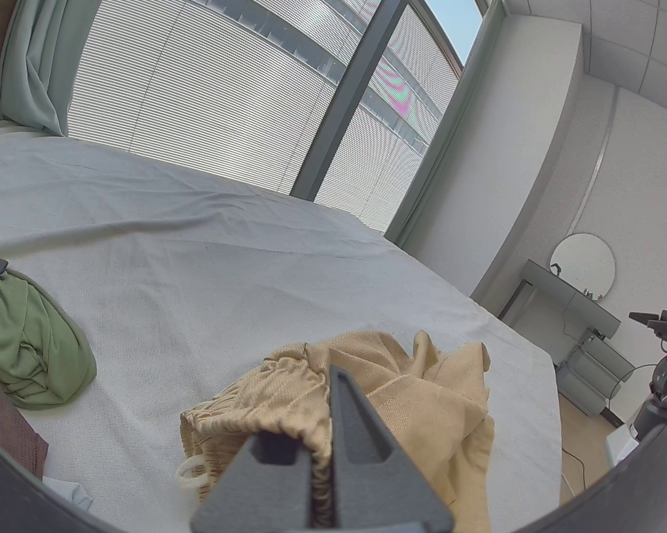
The distance from the camera to point (291, 42) comes out to 94 cm.
In terms of distance to the camera, between point (366, 207) and point (395, 101) the larger belongs to point (366, 207).
When point (415, 164) and point (282, 143) are compared by camera distance, the farther is point (415, 164).
Measured from the camera, the farther of point (543, 211) and point (98, 357) is point (543, 211).
The distance of point (98, 357) from point (543, 211) is about 288 cm.
